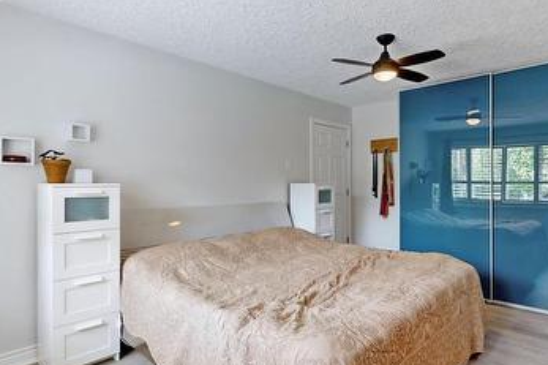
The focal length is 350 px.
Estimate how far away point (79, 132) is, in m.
2.656
